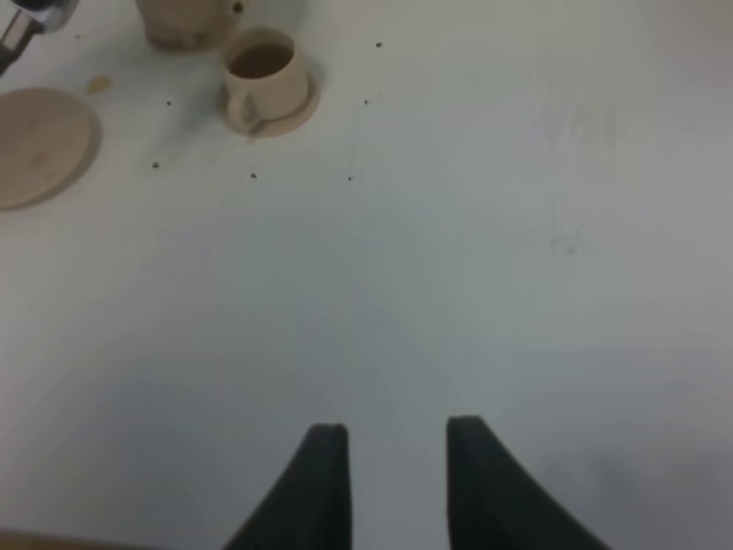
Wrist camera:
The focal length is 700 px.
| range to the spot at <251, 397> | 14.6 inches. |
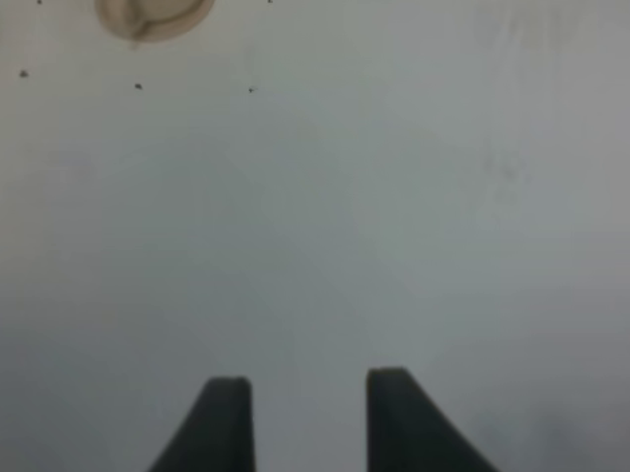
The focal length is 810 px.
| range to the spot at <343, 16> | 18.3 inches. |
